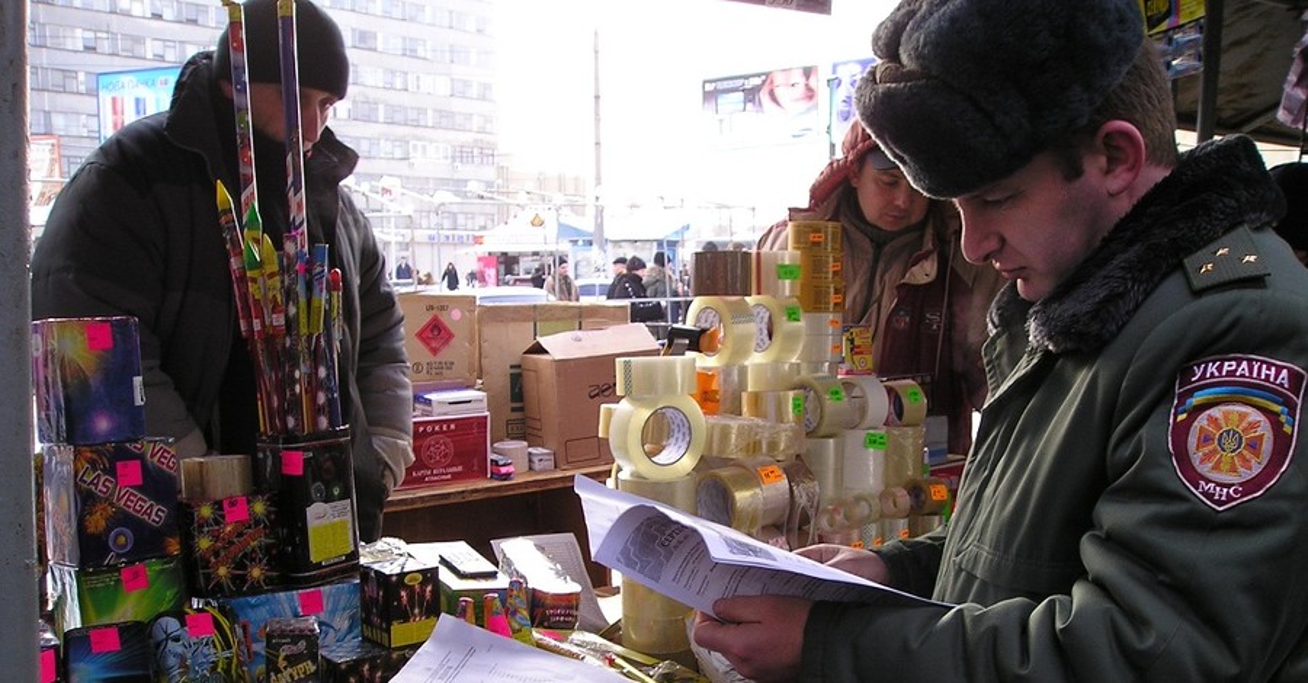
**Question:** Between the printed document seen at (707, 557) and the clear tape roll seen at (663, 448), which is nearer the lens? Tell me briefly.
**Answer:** The printed document is the nearer one.

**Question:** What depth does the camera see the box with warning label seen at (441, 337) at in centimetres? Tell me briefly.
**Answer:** That's 282.0cm.

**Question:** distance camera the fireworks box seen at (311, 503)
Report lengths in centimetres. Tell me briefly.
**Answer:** Depth: 124.9cm.

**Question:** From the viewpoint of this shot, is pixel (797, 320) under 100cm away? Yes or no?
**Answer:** no

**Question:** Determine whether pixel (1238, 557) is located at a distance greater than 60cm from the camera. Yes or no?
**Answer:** yes

